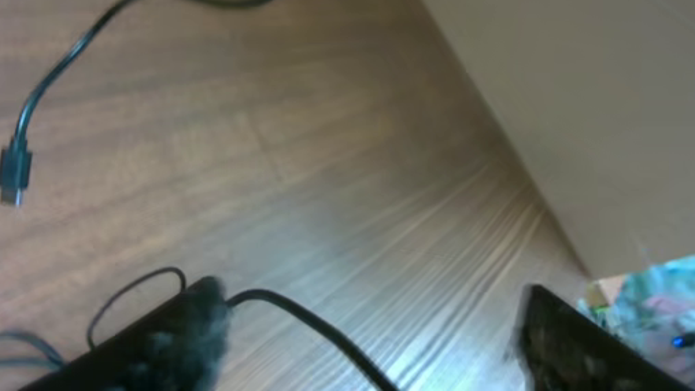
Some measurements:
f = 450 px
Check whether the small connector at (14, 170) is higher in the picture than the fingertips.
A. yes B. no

A.

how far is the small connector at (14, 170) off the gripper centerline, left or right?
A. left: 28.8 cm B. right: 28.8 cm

A.

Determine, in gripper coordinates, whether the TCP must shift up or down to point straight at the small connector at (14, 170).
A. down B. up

A.

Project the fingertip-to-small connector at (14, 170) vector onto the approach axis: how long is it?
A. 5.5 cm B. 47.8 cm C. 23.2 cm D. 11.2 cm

C.

